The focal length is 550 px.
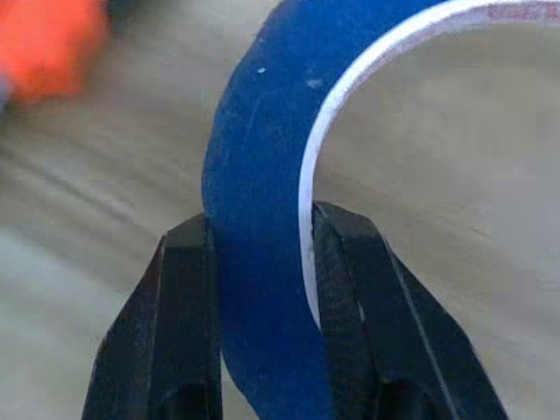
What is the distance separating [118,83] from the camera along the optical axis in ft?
0.406

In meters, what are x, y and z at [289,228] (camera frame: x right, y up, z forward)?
(0.002, -0.003, 0.095)

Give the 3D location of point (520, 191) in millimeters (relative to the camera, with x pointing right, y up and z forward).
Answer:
(57, 5, 138)

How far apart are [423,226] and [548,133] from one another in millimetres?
42

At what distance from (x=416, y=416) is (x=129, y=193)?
8.1cm

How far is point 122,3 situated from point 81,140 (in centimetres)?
3.4

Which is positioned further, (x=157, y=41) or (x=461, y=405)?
(x=157, y=41)

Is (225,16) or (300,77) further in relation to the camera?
(225,16)

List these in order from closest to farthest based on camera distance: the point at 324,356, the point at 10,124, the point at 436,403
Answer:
the point at 436,403, the point at 324,356, the point at 10,124

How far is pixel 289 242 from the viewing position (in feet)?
0.312

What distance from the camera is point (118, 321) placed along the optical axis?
0.236 ft

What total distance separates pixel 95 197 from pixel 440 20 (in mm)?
80

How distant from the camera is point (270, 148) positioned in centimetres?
9.6

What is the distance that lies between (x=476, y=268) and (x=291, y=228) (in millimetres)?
58

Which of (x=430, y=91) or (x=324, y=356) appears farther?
(x=430, y=91)

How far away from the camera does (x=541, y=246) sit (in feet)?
0.453

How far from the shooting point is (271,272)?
0.095 m

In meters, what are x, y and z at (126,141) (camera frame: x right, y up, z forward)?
(-0.036, 0.016, 0.124)

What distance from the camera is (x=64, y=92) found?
11.9cm

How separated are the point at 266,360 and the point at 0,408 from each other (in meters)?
0.062

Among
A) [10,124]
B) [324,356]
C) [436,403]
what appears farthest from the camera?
[10,124]

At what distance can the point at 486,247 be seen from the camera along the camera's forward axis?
0.439ft

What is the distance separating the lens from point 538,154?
14.1 cm
